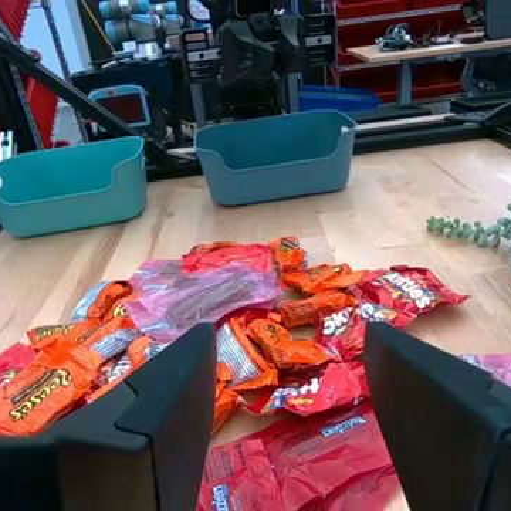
nearest to gripper (the pink wrapper at column 185, row 298 | the orange wrapper at column 295, row 354) ... the orange wrapper
the candy at column 305, row 311 ahead of fingertips along the gripper's axis ... 20.9 cm
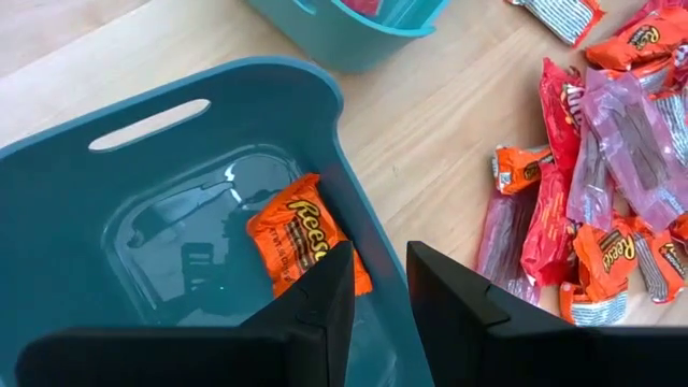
nearest to gripper (the pink wrapper at column 625, row 118 | the orange wrapper at column 648, row 42) ... the pink wrapper
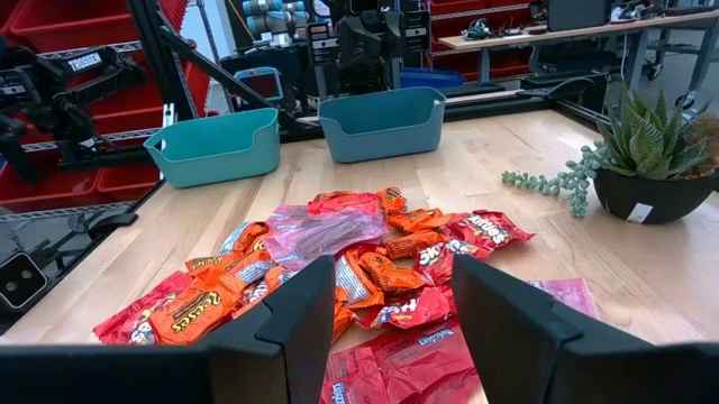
nearest to gripper (the small green potted plant | the candy at column 396, row 279) ... the candy
